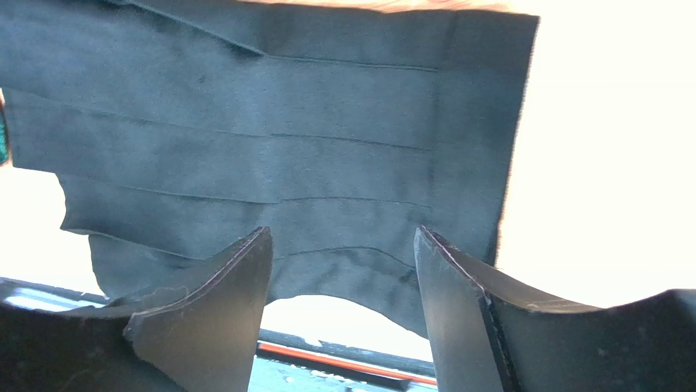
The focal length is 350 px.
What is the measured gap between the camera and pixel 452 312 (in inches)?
3.74

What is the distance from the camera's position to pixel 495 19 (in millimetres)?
172

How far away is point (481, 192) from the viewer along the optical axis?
8.15 inches

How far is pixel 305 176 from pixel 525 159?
5.42 inches

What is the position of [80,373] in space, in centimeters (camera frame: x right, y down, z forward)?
(-3.6, 2.4, 4.7)

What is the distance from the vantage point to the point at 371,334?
284 millimetres

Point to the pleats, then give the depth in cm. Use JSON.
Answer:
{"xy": [269, 155], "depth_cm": 24.7}

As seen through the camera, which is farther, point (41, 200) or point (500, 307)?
point (41, 200)

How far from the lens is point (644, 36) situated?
0.503ft

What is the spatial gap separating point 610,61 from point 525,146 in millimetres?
52

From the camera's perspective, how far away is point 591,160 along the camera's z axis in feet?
0.587

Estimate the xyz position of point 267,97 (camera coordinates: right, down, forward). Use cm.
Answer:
(-5.0, -6.4, 23.2)

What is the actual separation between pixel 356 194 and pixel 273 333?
0.190m

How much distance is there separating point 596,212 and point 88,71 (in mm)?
367

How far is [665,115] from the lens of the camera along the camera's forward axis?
0.161 metres

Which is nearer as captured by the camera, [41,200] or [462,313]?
[462,313]

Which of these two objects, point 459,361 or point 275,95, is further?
point 275,95

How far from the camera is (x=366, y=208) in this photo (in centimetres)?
23.9
